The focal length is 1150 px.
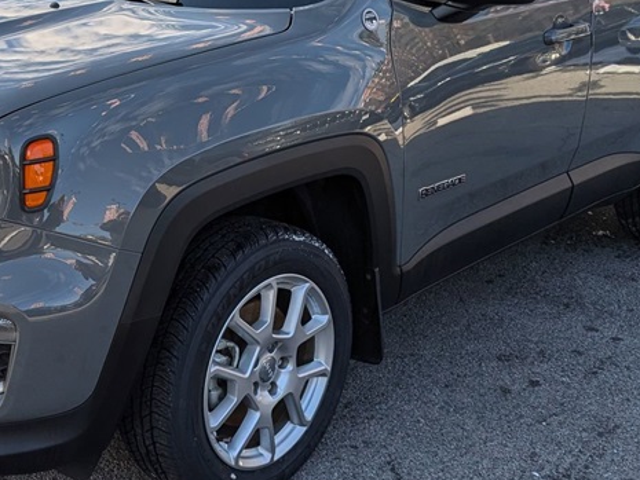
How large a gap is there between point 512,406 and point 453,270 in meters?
0.47

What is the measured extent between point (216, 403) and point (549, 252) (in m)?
2.55

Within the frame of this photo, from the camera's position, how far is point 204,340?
9.21 feet

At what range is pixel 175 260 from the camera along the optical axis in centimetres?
267

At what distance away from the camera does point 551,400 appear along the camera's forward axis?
12.7ft

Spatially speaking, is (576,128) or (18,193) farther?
(576,128)

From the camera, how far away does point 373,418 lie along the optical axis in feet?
12.0

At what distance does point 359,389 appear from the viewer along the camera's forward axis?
12.6 ft

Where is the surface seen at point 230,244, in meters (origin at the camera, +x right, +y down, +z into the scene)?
(-0.23, 0.01, 2.89)

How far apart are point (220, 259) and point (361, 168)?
51cm

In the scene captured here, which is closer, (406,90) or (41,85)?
(41,85)

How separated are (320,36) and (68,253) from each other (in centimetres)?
99

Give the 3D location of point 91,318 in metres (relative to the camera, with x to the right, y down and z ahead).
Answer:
(-0.51, 0.18, 2.54)

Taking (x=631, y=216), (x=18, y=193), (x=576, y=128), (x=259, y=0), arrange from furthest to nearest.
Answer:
(x=631, y=216)
(x=576, y=128)
(x=259, y=0)
(x=18, y=193)

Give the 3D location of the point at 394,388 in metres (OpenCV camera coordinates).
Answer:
(0.24, 0.48, 3.87)

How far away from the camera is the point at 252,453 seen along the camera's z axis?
3.11 meters

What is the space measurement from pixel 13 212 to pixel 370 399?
166cm

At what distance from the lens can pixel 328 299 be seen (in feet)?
10.5

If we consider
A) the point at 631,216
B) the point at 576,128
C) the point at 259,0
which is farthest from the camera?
the point at 631,216

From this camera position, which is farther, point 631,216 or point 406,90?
point 631,216

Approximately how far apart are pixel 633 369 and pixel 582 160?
0.76 m

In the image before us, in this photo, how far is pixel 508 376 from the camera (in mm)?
4013

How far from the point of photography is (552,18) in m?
3.92
